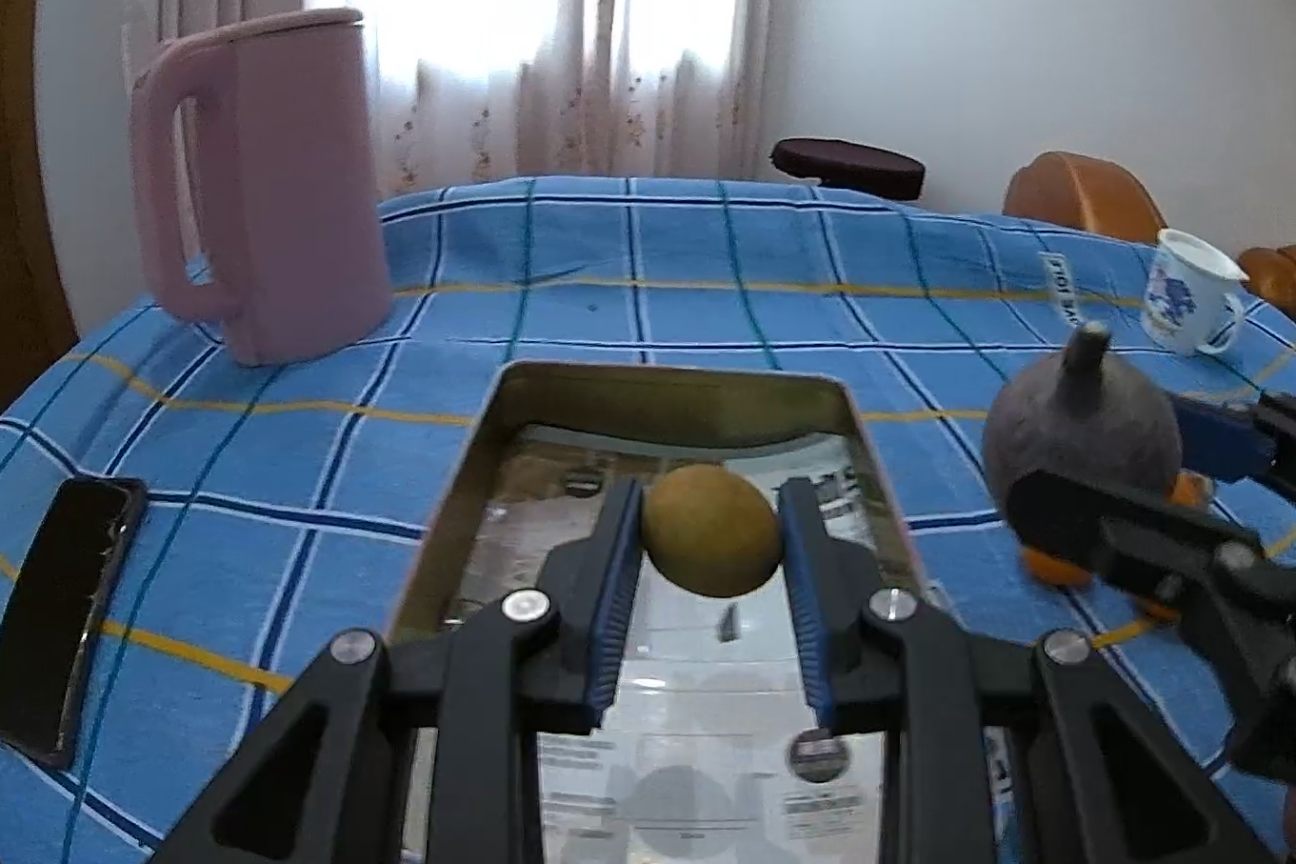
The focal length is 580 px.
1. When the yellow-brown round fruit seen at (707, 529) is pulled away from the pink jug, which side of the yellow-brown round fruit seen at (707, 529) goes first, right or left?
right
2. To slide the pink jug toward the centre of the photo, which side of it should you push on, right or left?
left
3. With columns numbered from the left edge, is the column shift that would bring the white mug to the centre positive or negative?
negative
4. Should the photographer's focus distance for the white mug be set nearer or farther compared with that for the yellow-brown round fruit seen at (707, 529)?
farther
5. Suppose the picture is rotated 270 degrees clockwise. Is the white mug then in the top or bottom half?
top
